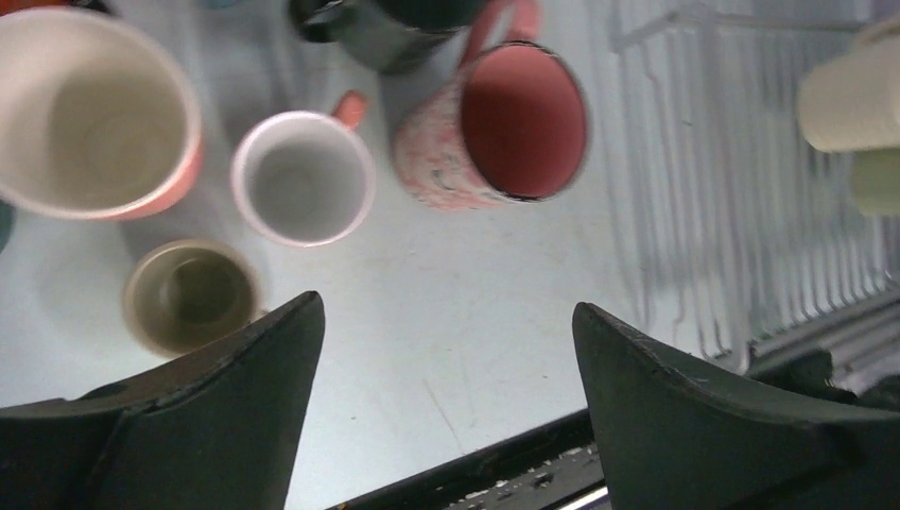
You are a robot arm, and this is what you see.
If the items were listed from top to bottom as they appear in the image, would the pink cup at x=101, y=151 come after the small beige mug at x=192, y=287?
=> no
In a NumPy image array indexed as img[row, col] with row 0 at the top, is the row index of the pink cup smaller than that of the small beige mug at x=192, y=287?
=> yes
Seen by the camera, which item is not farther right, the pink mug at x=491, y=140 or the pink cup?
=> the pink cup
Moving the small beige mug at x=192, y=287 the greatest distance sideways to touch a side border, which border, right or left, would it touch?
=> right
If horizontal pixel positions are counted from the image's right edge, is the small beige mug at x=192, y=287's value larger or smaller than the gripper's?
=> larger
As the wrist camera sees it, which direction, left or right, takes the gripper away from contact with the pink cup?
=> right
